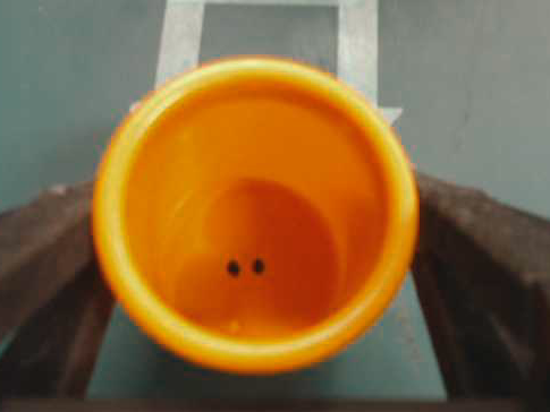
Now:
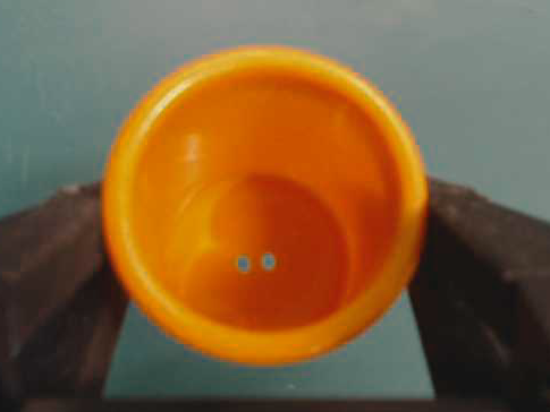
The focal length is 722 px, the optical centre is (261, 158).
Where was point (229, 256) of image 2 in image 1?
moved
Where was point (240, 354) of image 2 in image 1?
moved
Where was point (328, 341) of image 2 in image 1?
moved
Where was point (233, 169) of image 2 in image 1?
moved
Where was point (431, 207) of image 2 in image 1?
on the gripper
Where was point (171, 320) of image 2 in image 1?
moved
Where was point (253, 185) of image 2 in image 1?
moved
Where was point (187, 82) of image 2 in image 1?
moved
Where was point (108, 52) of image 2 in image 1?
out of view
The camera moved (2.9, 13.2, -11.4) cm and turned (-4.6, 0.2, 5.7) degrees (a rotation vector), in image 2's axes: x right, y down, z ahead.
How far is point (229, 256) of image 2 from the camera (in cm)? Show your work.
Match in image 1: it moved, so can't triangulate
Depth ≈ 15.7 cm
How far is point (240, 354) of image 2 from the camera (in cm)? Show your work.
Match in image 1: it moved, so can't triangulate
Depth ≈ 11.7 cm
